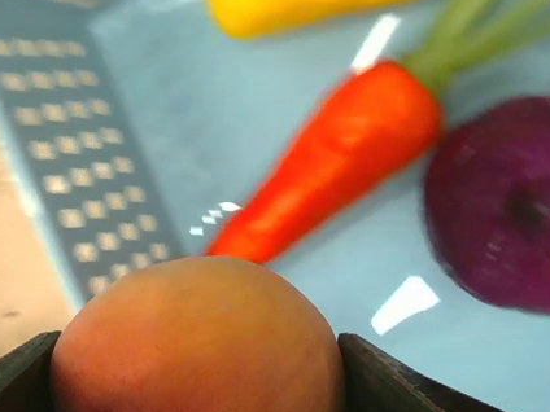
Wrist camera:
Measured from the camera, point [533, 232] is 18 cm away.
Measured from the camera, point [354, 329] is 27 cm away.
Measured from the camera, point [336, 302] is 27 cm away.
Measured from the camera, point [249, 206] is 24 cm away.
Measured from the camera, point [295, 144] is 23 cm away.
